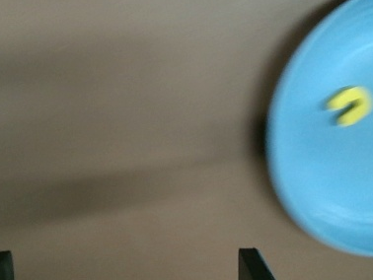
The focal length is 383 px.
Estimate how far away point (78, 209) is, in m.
0.280
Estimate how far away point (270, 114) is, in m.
0.271
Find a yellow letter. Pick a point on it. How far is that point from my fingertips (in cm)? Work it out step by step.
Where the fingertips would meet: pixel (126, 254), depth ≈ 16.4 cm
Yellow letter: pixel (350, 105), depth ≈ 26.5 cm
Ahead = object depth - fingertip depth = 26.5 - 16.4 = 10.1 cm
Right of the fingertips ≈ 14.9 cm
Down from the fingertips ≈ -6.7 cm
Total distance = sqrt(ahead^2 + right^2 + down^2) = sqrt(10.1^2 + 14.9^2 + (-6.7)^2) = 19.2 cm
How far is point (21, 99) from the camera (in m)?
0.258
